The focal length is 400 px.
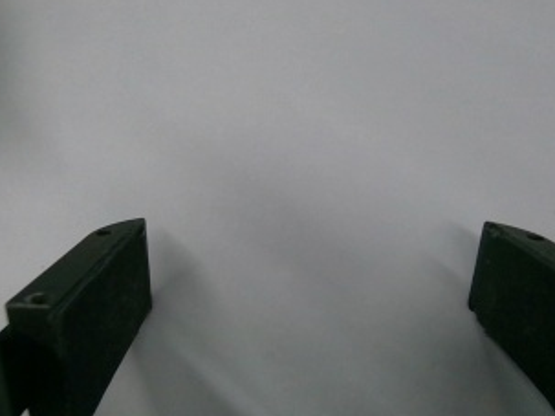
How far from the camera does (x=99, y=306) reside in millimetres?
65

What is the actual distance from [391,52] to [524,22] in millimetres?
57

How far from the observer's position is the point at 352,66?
14.1 cm

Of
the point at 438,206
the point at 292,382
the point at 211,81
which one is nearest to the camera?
the point at 292,382

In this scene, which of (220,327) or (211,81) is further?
(211,81)

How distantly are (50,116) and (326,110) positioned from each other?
9.0 centimetres

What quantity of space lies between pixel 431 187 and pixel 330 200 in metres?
0.03

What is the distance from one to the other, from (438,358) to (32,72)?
6.13 inches

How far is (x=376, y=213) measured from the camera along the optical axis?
113mm

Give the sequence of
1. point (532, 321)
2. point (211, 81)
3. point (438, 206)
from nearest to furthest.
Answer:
1. point (532, 321)
2. point (438, 206)
3. point (211, 81)

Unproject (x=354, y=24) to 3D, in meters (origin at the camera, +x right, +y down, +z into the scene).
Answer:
(0.029, -0.070, 0.152)

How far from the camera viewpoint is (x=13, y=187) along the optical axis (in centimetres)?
11.5

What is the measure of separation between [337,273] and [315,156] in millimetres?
38

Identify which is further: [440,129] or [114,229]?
[440,129]

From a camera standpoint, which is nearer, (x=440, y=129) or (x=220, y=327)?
(x=220, y=327)

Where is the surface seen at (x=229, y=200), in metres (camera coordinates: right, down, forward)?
(-0.014, -0.002, 0.114)

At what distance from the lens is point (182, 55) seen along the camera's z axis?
143 mm

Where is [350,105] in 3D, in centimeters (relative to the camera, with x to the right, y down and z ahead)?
(2.4, -3.4, 13.2)

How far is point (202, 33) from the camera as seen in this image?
0.486 feet

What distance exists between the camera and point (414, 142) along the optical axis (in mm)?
125

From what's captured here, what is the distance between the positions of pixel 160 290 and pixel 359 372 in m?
0.05

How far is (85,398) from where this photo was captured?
60 millimetres

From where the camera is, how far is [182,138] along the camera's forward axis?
0.408ft
